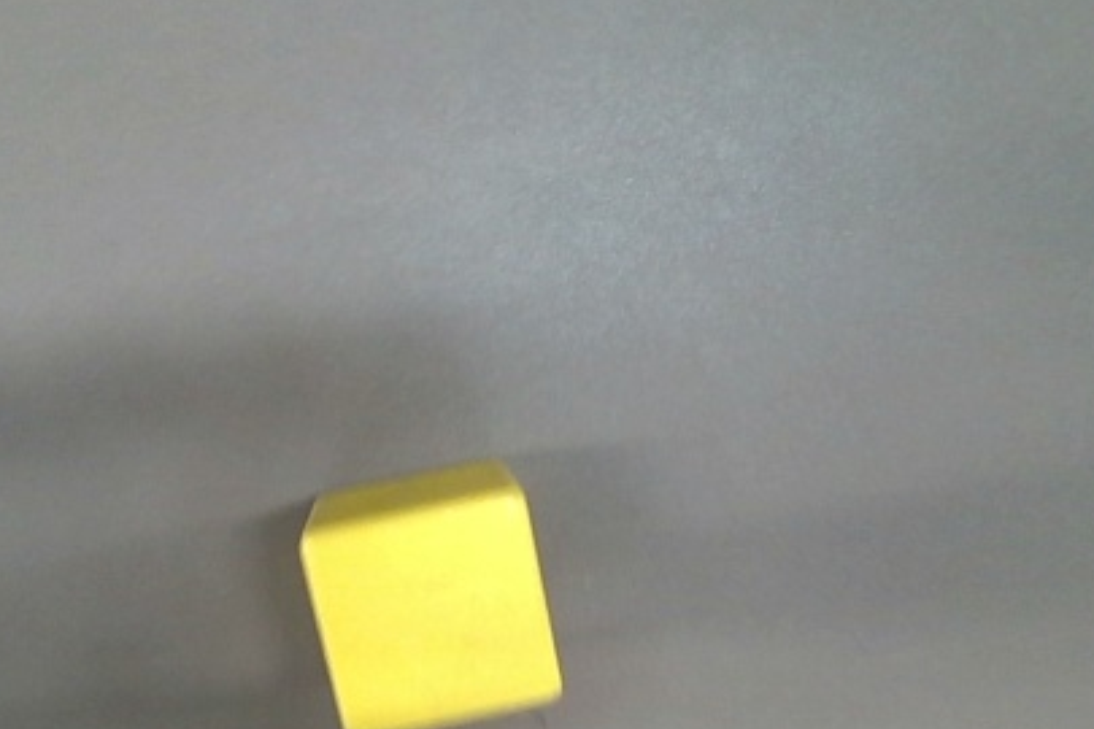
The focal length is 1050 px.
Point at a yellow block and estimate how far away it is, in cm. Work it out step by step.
Position in the image: (430, 603)
Opposite edges: (317, 626), (541, 576)
Span in pixels = √((541 - 317)² + (626 - 576)²) = 230 px
True span ≈ 4.9 cm
Depth = focal length · true span / span in pixels = 1050 · 4.9 / 230 = 22.4 cm
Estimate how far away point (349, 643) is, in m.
0.224
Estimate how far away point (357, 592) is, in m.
0.222
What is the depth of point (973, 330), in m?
0.271
